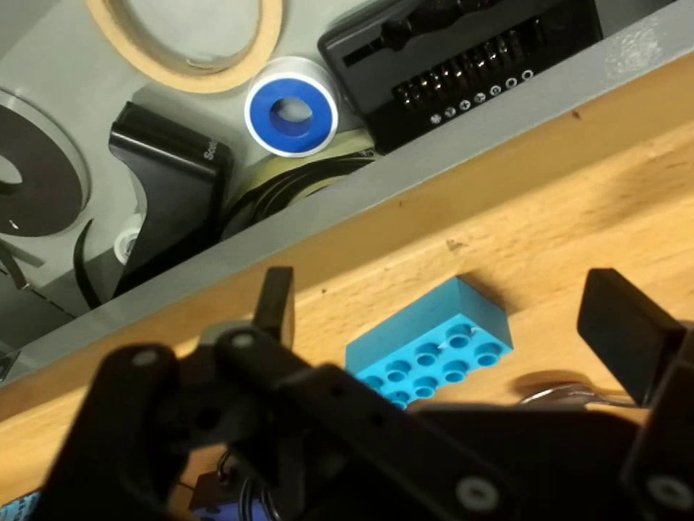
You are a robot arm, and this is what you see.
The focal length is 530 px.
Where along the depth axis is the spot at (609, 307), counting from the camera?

The image puts the spot at (609, 307) at a depth of 0.145 m.

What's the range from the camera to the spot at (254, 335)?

The distance between the lens and the spot at (254, 335) is 0.116 m.

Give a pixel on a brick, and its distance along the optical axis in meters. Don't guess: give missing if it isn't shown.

(429, 333), 0.228 m

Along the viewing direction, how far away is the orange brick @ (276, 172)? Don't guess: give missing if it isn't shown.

missing

